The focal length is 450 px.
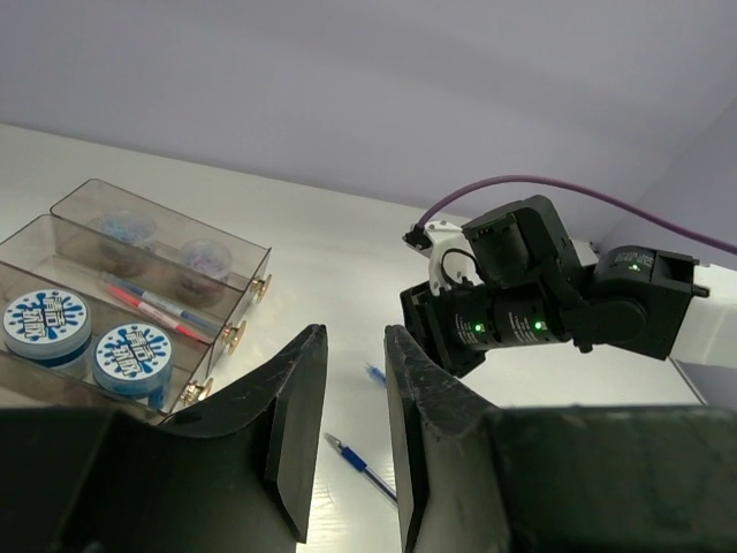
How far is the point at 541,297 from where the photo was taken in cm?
34.8

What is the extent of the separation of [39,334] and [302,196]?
45.5 centimetres

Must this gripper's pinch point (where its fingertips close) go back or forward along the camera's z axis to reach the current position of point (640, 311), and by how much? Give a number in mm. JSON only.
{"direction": "forward", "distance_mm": 160}

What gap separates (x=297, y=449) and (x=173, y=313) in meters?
0.45

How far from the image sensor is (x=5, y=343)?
1.213ft

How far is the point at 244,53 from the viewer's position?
0.61 m

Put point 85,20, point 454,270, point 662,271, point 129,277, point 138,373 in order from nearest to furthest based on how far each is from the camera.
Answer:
point 662,271, point 138,373, point 454,270, point 129,277, point 85,20

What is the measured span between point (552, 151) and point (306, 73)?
46.9 centimetres

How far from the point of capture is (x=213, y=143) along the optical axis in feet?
2.30

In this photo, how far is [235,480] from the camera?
0.06 metres

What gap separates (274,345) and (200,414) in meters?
0.47

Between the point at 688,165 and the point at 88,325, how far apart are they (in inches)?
40.72

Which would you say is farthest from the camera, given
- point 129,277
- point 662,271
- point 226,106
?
point 226,106

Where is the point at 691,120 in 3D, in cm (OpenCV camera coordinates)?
(59.8, -30.4, 83.3)

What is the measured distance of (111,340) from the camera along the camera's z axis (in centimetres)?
38.6

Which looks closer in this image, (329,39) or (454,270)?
(454,270)

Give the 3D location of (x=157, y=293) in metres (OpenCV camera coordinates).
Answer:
(-0.248, 0.012, 0.517)

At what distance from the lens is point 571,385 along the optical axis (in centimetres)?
66.6

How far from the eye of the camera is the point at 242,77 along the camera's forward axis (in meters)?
0.64

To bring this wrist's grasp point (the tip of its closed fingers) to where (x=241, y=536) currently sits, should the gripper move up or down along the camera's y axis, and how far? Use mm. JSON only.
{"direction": "down", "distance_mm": 21}

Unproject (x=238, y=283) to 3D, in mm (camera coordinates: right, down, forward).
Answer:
(-154, 1, 521)

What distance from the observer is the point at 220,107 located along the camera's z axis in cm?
66.2

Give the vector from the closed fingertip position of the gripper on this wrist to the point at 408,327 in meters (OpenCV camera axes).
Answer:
(0.042, 0.028, 0.293)

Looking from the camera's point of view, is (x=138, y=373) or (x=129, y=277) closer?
(x=138, y=373)

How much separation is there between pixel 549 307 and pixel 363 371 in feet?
0.87

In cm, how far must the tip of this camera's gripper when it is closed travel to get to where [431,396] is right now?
6.7

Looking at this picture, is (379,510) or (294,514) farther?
(379,510)
